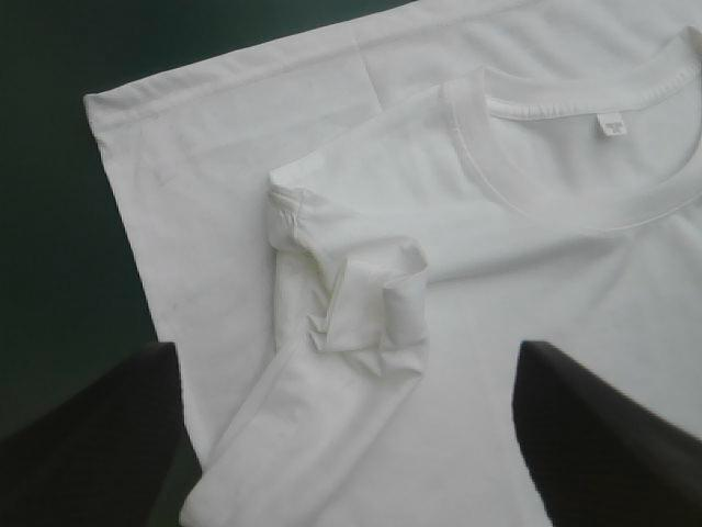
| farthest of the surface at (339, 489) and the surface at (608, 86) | the surface at (608, 86) |
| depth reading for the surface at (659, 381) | 31.8 cm |
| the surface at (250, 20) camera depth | 34.6 cm |
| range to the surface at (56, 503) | 7.2 cm |
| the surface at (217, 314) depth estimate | 31.4 cm |
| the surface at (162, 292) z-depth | 31.4 cm |
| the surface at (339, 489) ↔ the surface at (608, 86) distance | 29.4 cm |
